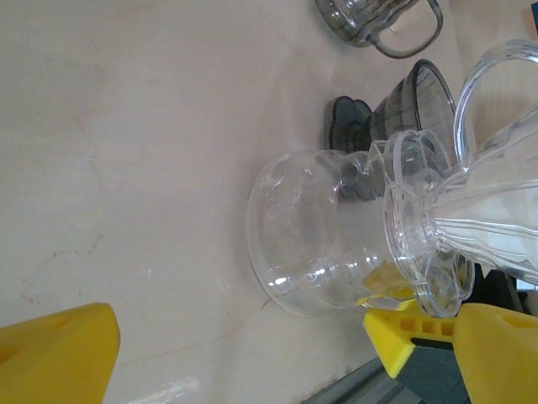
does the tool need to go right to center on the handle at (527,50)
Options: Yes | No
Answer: Yes
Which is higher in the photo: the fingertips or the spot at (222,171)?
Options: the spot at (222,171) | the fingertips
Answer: the spot at (222,171)
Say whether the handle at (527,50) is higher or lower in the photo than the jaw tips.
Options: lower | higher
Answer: higher
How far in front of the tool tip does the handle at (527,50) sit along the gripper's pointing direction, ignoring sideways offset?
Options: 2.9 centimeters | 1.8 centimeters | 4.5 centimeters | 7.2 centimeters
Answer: 7.2 centimeters
